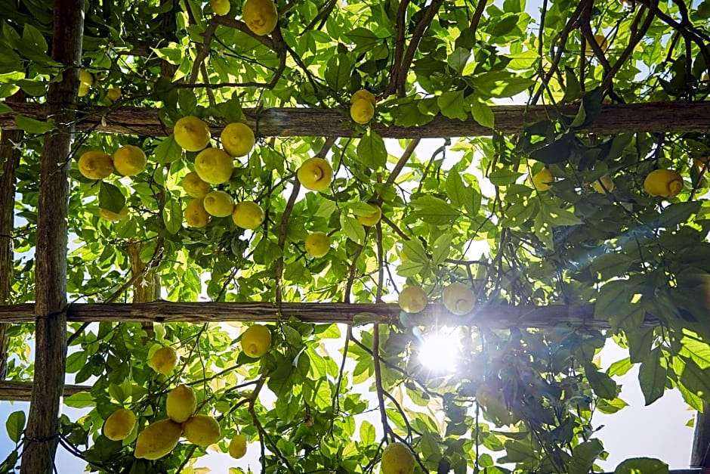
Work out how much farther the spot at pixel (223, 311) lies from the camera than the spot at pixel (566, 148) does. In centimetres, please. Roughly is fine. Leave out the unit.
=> 21
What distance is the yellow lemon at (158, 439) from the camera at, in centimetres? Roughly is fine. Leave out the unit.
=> 121
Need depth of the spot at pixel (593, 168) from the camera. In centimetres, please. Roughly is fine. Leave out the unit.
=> 114
